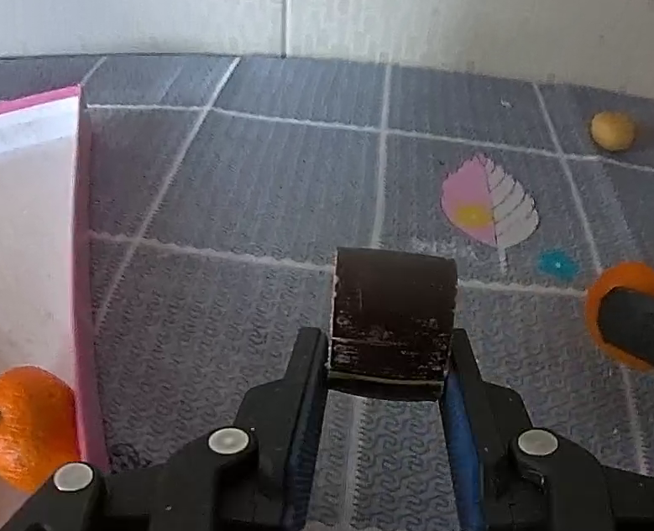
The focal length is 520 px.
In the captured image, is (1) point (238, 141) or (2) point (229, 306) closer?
(2) point (229, 306)

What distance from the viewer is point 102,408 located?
0.171 meters

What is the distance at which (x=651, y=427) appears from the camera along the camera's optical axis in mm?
165

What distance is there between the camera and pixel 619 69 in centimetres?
32.3

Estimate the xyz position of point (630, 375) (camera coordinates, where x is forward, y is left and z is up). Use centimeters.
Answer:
(18.1, -12.1, -4.8)

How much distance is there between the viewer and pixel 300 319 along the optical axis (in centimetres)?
20.0

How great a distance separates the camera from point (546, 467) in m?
0.073

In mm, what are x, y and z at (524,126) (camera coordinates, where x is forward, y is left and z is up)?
(295, -122, 85)

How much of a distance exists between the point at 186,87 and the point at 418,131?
0.492ft

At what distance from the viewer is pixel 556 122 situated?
0.985 feet

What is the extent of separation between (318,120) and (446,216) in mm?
100

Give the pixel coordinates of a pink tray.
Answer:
(81, 261)

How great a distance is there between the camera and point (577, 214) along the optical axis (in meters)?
0.244

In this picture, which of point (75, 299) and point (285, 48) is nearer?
point (75, 299)

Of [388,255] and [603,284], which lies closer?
[388,255]

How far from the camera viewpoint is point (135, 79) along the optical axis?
31.8 cm

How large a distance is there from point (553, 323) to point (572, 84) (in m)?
0.229

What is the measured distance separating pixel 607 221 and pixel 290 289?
6.54 inches
